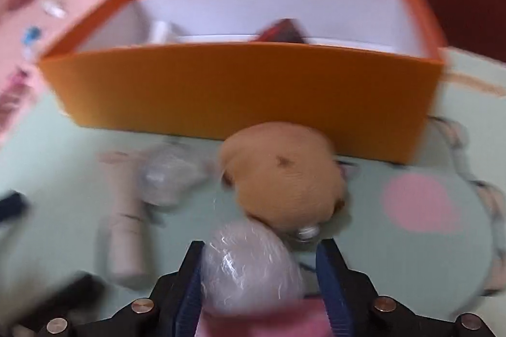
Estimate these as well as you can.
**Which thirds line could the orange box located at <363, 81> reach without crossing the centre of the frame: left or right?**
right

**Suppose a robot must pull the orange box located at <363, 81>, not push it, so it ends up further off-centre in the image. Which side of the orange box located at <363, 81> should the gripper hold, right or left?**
right

